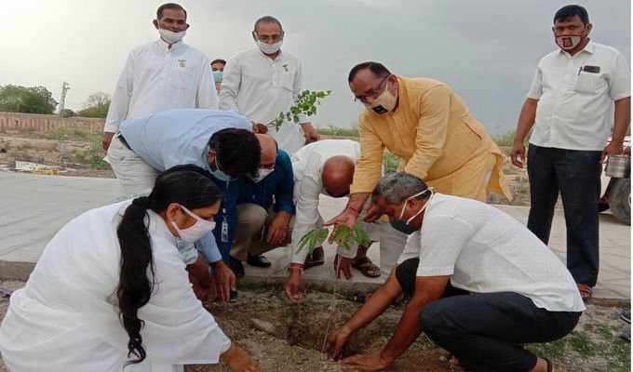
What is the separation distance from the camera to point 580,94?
3.64m

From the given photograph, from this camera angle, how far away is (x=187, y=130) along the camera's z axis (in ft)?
9.60

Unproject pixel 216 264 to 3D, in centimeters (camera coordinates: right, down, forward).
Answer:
(-53, 41, 298)

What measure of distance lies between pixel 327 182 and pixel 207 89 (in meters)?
1.39

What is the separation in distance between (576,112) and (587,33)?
1.71 ft

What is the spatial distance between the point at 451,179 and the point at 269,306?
1.36 metres

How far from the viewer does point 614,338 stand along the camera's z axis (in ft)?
10.7

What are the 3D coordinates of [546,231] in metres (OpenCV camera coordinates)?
(1.61, 0.32, 3.95)

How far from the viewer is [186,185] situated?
1927 mm

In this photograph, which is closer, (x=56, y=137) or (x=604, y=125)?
(x=604, y=125)

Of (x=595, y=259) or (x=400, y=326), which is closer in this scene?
(x=400, y=326)

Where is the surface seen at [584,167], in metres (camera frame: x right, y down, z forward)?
(1.72, -0.12, 3.63)

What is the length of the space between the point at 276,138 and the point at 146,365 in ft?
9.31

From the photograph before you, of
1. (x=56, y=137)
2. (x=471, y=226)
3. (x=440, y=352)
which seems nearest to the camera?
(x=471, y=226)

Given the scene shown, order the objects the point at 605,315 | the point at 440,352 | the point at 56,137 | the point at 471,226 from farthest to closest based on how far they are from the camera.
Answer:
the point at 56,137, the point at 605,315, the point at 440,352, the point at 471,226

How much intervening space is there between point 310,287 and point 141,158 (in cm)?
138

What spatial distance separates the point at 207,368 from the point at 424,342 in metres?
1.23

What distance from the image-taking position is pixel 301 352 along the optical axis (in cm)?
289

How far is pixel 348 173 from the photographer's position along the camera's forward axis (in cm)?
353

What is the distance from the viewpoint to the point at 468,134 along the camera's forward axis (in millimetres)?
3447

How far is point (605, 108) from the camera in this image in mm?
3621

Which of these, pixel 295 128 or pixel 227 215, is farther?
pixel 295 128

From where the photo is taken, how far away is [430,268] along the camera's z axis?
94.1 inches
